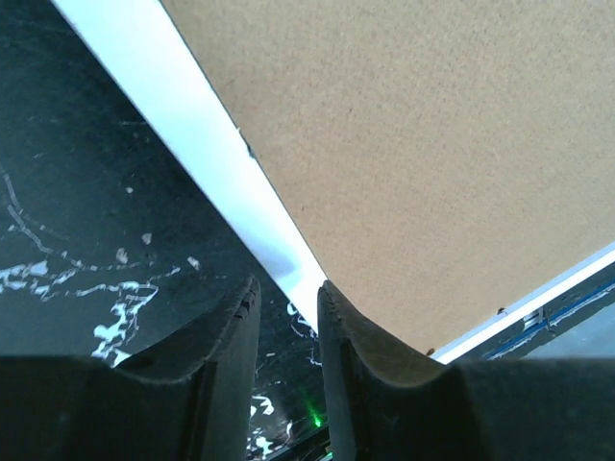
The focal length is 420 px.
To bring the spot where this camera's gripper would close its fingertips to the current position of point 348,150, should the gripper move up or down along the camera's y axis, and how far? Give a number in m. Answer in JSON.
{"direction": "up", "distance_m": 0.046}

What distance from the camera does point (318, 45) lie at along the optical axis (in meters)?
0.111

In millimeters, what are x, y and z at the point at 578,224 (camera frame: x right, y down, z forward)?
(158, -4, 245)

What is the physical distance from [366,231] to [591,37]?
107mm

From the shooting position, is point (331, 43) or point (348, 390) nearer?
point (348, 390)

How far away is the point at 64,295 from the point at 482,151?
0.564ft

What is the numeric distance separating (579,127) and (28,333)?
246mm

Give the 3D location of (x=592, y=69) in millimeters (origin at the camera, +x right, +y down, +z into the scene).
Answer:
(111, -62, 164)

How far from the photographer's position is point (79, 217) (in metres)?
0.136

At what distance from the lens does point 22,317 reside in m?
0.152

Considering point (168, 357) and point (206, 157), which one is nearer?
point (168, 357)

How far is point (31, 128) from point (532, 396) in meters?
0.131

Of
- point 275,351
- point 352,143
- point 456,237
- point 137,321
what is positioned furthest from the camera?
point 275,351

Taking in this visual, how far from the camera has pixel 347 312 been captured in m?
0.106

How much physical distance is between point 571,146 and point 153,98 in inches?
7.19

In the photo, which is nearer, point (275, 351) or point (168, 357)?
point (168, 357)

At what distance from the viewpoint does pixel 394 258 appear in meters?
0.191

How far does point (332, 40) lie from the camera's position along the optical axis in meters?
0.112

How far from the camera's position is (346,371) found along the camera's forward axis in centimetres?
7.2

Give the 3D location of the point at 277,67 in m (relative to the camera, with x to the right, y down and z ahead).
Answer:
(-0.008, -0.043, 0.110)

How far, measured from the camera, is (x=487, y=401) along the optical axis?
1.23 inches

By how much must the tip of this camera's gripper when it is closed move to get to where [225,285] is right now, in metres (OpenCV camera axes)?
(-0.030, 0.006, 0.038)

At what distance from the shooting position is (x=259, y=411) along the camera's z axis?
0.281 m

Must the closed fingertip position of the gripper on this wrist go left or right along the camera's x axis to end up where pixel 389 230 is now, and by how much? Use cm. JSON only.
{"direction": "right", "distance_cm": 4.2}

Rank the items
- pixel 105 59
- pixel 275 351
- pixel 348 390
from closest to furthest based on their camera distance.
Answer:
pixel 348 390
pixel 105 59
pixel 275 351

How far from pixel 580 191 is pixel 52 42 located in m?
0.242

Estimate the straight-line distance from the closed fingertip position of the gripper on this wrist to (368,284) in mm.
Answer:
59
